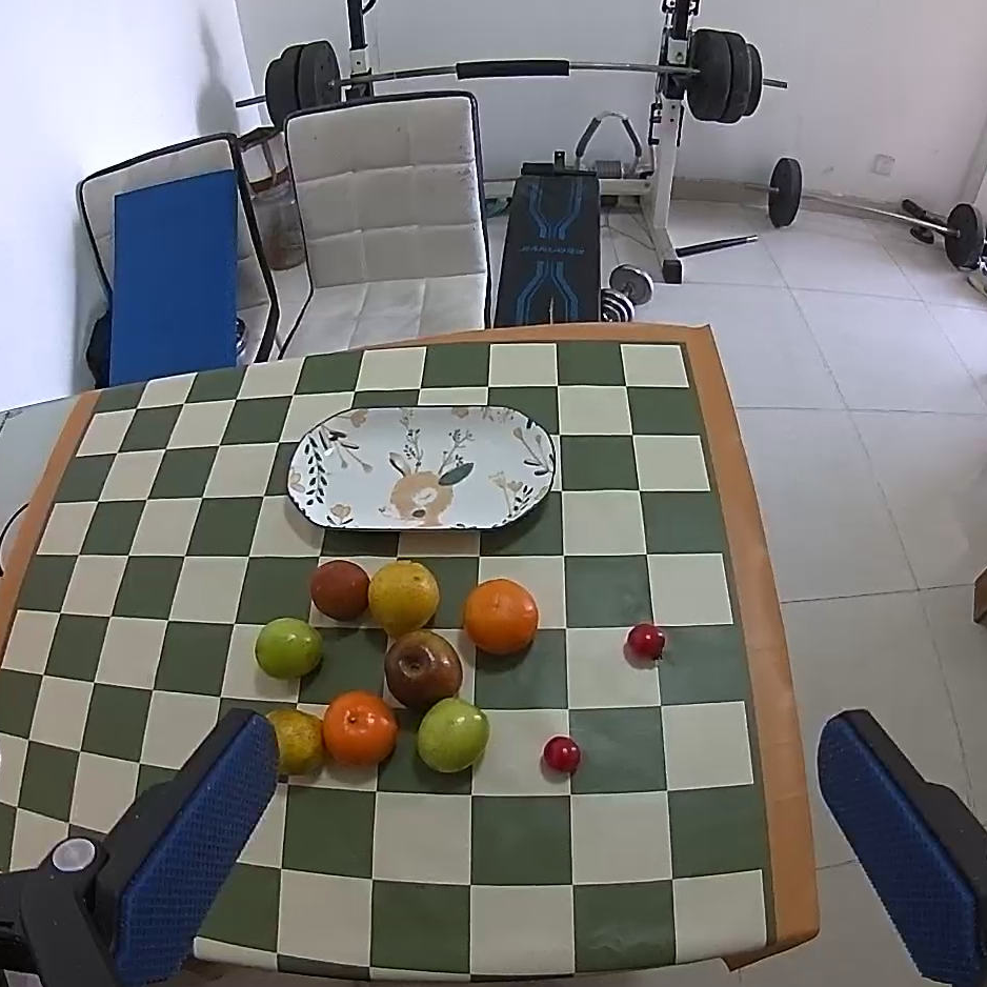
(1) What distance separates the oval plate from the camera? Answer in a sentence.
Solution: That's 681 mm.
(2) Work out how long the oval plate is. Tell me briefly.
Solution: Best guess, 284 mm.
